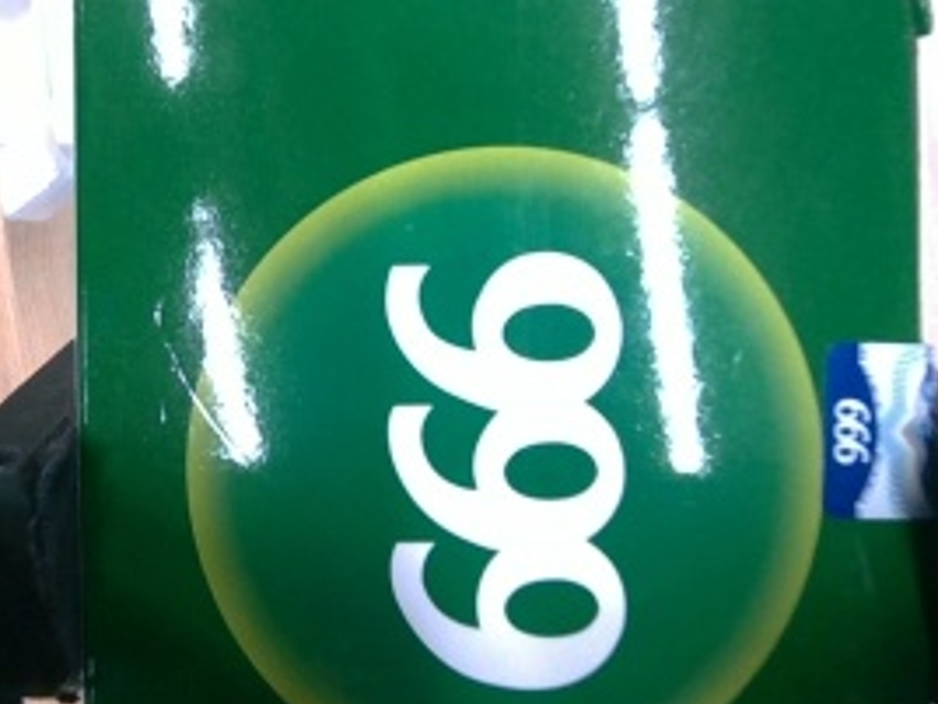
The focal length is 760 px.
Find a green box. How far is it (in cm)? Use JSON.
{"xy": [498, 204], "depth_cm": 6.7}
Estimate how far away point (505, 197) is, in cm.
6.7
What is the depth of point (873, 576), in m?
0.07
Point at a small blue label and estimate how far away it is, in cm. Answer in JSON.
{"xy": [880, 373], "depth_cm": 6.8}
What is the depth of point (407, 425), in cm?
6.8
